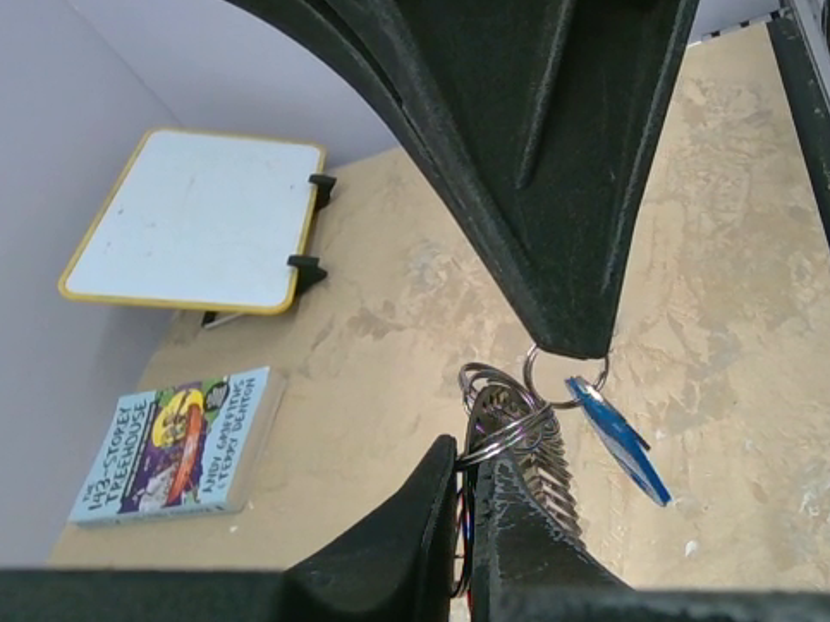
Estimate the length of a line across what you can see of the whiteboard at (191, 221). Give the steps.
Actual size ≈ 21.1 cm
Opposite edges: (100, 211), (306, 234)
Size in the image = sqrt((306 - 100)^2 + (234 - 211)^2) = 207 px
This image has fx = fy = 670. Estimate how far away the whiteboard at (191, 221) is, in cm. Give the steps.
Depth = focal length * actual size / size in the image = 670 * 21.1 / 207 = 68.3 cm
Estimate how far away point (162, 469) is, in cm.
58.8
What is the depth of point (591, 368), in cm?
48.1
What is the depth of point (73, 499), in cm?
65.2
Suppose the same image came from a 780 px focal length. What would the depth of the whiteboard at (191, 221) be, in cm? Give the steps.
Depth = focal length * actual size / size in the image = 780 * 21.1 / 207 = 79.5 cm
